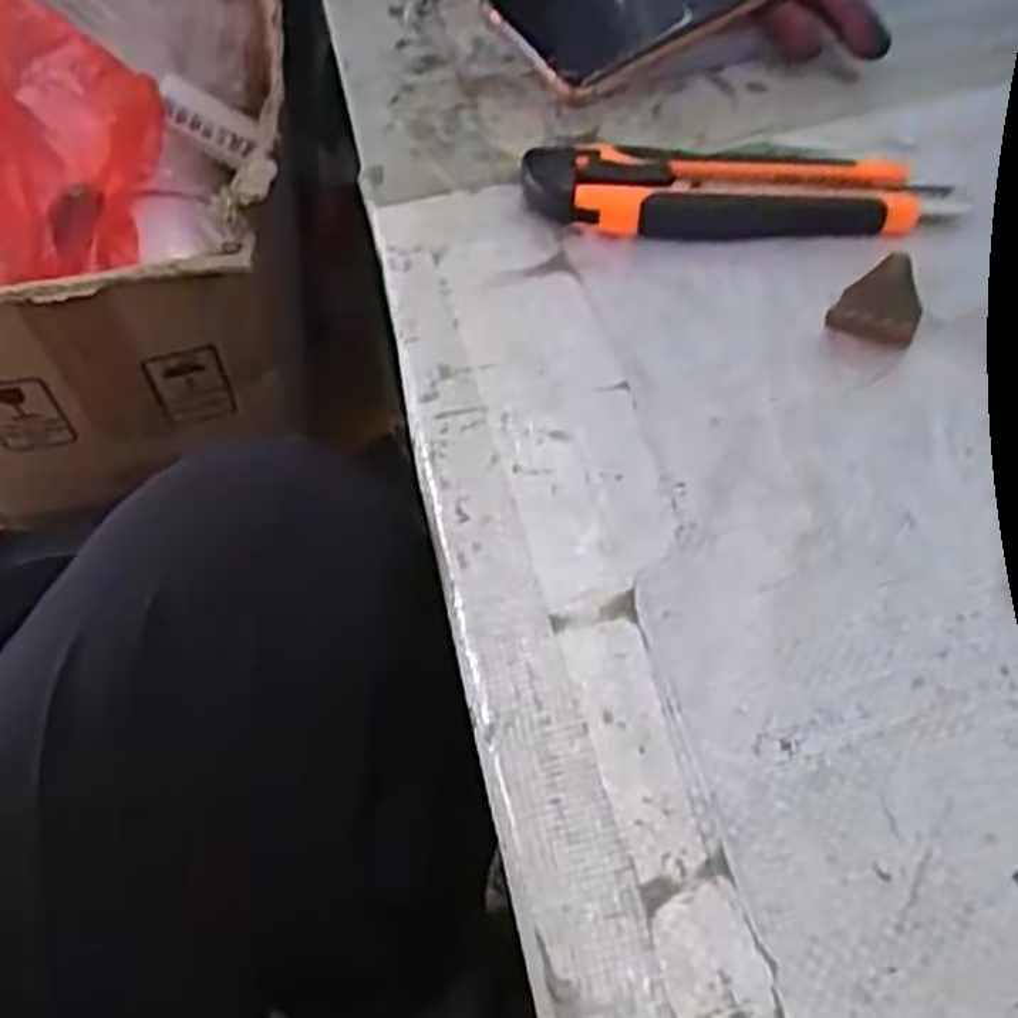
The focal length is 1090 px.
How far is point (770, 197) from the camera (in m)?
0.384
